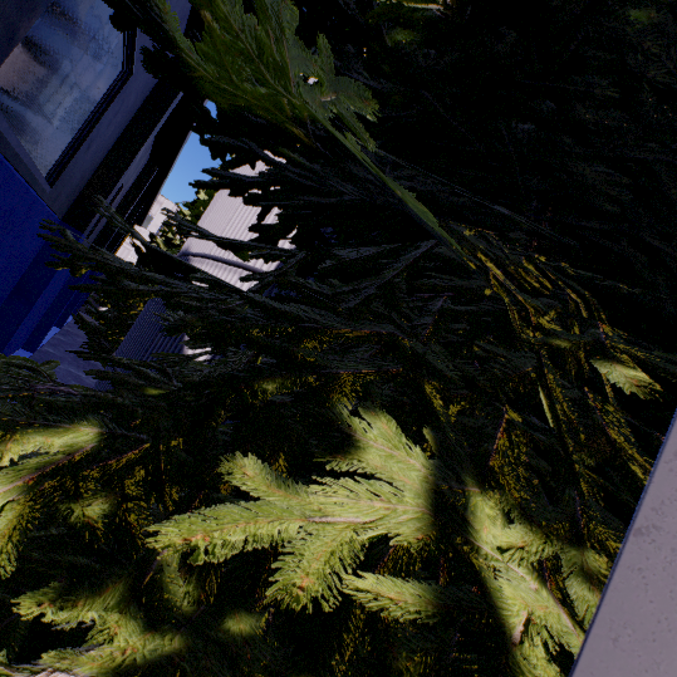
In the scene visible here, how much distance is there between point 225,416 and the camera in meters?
2.81

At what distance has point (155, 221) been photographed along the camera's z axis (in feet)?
140

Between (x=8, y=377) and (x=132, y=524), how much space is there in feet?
4.06

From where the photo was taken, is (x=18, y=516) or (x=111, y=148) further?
(x=111, y=148)

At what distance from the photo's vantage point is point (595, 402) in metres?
2.58

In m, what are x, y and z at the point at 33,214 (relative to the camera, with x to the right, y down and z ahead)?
(-5.14, -2.09, 6.43)

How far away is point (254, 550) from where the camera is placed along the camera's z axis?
82.9 inches

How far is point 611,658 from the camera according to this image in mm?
520

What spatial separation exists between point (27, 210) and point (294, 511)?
7.16 meters

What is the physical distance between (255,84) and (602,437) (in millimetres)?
2390

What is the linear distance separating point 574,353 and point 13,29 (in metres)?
4.75

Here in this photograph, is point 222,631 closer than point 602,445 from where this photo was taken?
Yes

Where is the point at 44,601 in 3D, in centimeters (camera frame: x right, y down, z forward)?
(-119, 106, 158)

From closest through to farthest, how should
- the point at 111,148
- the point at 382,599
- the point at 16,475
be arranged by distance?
the point at 382,599 → the point at 16,475 → the point at 111,148

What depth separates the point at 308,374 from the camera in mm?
2058

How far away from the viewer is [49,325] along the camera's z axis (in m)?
16.9

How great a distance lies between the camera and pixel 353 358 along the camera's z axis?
249cm

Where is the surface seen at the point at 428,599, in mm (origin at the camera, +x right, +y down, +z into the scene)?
(239, 701, 1113)

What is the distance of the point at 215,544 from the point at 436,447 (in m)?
1.20

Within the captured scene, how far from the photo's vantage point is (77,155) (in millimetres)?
6709

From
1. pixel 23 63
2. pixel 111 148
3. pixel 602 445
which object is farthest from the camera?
pixel 111 148

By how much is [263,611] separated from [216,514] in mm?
1090

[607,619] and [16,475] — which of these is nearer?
[607,619]
